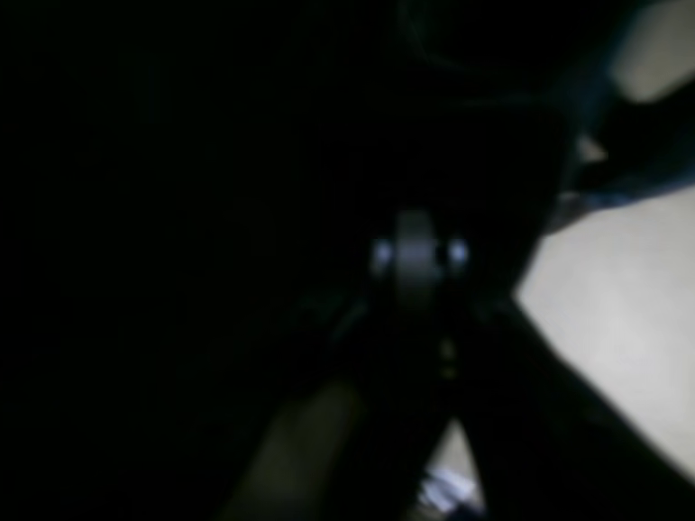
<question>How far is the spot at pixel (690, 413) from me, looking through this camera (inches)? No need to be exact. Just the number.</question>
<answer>48</answer>
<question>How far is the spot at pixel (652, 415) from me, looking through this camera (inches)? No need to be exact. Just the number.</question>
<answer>47</answer>
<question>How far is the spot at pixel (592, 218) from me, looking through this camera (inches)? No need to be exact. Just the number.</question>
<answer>48</answer>
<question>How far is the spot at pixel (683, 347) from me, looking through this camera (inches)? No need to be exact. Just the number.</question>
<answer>49</answer>
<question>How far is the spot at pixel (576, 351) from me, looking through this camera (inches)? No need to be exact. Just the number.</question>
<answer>46</answer>
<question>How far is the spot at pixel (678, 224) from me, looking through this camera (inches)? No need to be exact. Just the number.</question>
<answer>51</answer>
